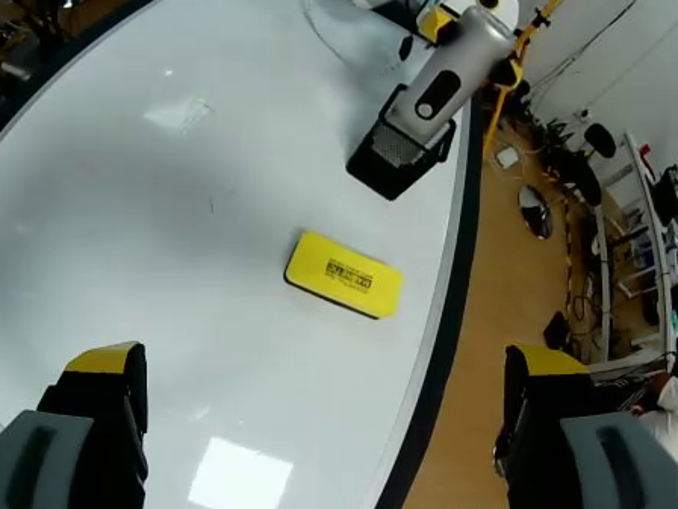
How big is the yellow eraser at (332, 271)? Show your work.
True size ≈ 10.9 cm
Endpoints: (292, 253), (397, 300)
Apparent size = √((397 − 292)² + (300 − 253)²) = 115 px
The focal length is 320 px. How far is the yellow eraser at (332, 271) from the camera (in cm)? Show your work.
Depth = focal length × true size / apparent size = 320 × 10.9 / 115 = 30.3 cm
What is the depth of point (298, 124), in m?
0.38
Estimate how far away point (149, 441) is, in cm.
19.0
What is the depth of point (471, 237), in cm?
39.5
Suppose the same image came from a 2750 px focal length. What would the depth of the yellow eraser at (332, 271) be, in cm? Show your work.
Depth = focal length × true size / apparent size = 2750 × 10.9 / 115 = 260.7 cm
